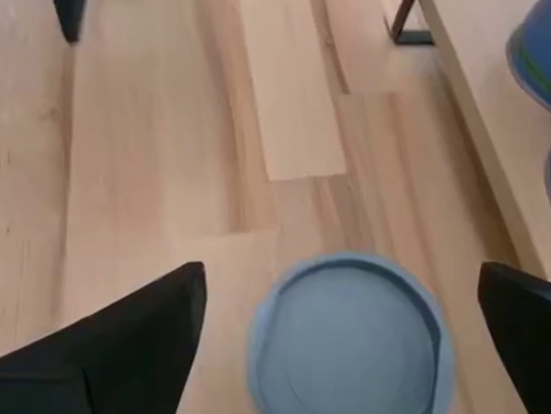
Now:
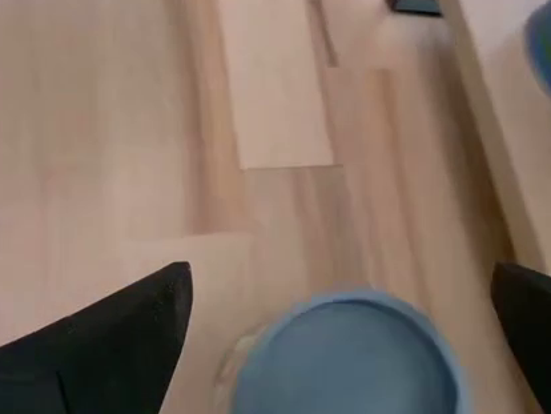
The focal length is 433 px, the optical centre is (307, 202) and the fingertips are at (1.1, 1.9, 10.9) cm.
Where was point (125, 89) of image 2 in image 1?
[176, 125]
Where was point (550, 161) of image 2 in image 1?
[534, 153]
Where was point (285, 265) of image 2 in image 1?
[307, 256]
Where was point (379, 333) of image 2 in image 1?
[375, 295]
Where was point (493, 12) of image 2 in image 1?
[476, 34]
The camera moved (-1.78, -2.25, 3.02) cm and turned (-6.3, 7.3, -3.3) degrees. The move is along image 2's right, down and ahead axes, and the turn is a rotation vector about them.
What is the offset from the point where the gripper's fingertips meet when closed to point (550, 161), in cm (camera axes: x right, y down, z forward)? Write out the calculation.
In image 1: (534, 153)
Lens distortion: small
Without the rotation = (534, 153) rotated by (6.3, -7.3, 3.3) degrees = (474, 119)
Disparity in x = 474 - 550 = -76 px
Pixels from centre = 474 - 307 = 167 px
Depth = (focal length * move right - pixels from centre * move ahead) / disparity = (433 * (-1.78) - 167 * 3.02) / (-76) = (-770.74 - 504.34) / (-76) = -1275.08 / (-76) = 16.8 cm
Right of the camera = (x - centre x) * depth / focal length = (550 - 307) * 16.8 / 433 = 9.4 cm
Down from the camera = (y - centre y) * depth / focal length = (161 - 202) * 16.8 / 433 = -1.6 cm
Offset = (right, down, depth) - fingertips = (9.4, -1.6, 16.8) - (1.1, 1.9, 10.9) = (8.3, -3.5, 5.9) cm
Is that point where the fingertips would close? no
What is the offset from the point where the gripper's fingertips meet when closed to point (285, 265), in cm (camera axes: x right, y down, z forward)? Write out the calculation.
In image 1: (307, 256)
Lens distortion: small
Without the rotation = (307, 256) rotated by (6.3, -7.3, 3.3) degrees = (250, 207)
Disparity in y = 207 - 265 = -58 px
Pixels from centre = 207 - 202 = 5 px
Depth = (focal length * move down - pixels from centre * move ahead) / disparity = (433 * (-2.25) - 5 * 3.02) / (-58) = (-974.25 - 15.1) / (-58) = -989.35 / (-58) = 17.1 cm
Right of the camera = (x - centre x) * depth / focal length = (285 - 307) * 17.1 / 433 = -0.9 cm
Down from the camera = (y - centre y) * depth / focal length = (265 - 202) * 17.1 / 433 = 2.5 cm
Offset = (right, down, depth) - fingertips = (-0.9, 2.5, 17.1) - (1.1, 1.9, 10.9) = (-2.0, 0.6, 6.2) cm
Is that point where the fingertips would close? no
